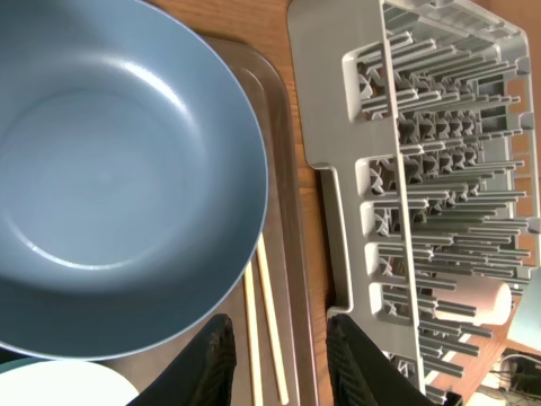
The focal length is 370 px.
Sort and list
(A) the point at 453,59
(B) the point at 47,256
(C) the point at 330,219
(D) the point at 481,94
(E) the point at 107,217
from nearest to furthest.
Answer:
(B) the point at 47,256 < (E) the point at 107,217 < (C) the point at 330,219 < (A) the point at 453,59 < (D) the point at 481,94

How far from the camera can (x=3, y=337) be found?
0.550ft

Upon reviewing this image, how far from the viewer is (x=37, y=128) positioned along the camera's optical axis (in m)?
0.217

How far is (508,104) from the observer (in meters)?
0.633

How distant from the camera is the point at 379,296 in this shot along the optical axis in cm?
35.3

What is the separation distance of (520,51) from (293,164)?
1.752 ft

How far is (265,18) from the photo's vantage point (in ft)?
1.125

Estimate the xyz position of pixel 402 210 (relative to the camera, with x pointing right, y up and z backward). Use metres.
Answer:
(0.115, -0.006, -0.314)

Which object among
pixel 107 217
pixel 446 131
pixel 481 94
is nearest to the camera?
pixel 107 217

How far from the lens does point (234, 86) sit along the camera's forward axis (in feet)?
0.833

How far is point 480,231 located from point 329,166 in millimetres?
392

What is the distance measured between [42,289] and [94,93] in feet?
0.405

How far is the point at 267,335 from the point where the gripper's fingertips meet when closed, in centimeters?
25.3

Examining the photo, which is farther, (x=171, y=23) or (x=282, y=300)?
(x=282, y=300)

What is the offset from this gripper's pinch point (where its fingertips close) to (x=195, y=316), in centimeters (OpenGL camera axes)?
(-4.8, -3.6, -13.2)

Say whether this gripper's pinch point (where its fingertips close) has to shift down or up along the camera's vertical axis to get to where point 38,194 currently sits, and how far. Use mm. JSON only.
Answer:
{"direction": "up", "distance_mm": 39}

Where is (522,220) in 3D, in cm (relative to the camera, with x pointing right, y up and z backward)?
(46.2, -3.2, -65.1)

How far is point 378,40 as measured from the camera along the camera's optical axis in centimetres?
29.9

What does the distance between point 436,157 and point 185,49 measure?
42.7cm

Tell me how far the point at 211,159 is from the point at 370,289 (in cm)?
19.5

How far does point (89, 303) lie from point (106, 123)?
0.375 feet

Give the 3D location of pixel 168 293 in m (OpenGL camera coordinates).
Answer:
(-0.069, -0.061, -0.249)

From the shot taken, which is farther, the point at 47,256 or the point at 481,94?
the point at 481,94

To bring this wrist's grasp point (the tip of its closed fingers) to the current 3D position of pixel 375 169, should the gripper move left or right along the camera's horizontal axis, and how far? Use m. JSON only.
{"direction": "right", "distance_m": 0.096}

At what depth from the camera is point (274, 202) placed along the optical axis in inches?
13.52

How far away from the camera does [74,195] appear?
230 mm

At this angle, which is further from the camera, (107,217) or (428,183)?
(428,183)
